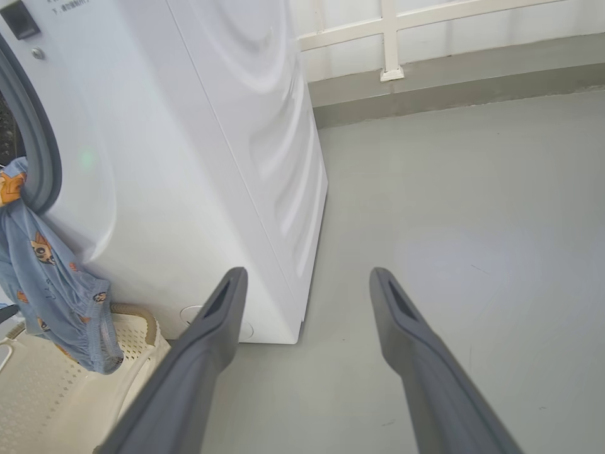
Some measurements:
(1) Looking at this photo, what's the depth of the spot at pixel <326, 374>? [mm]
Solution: Roughly 385 millimetres.
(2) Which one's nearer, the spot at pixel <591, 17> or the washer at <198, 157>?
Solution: The washer at <198, 157>, I think.
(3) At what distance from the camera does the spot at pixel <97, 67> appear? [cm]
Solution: Around 19 centimetres.
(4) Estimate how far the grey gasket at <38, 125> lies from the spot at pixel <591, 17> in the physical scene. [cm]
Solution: That's roughly 126 centimetres.
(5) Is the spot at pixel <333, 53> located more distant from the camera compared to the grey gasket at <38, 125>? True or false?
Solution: true
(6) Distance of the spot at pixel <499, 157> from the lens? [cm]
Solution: It's about 63 centimetres away.
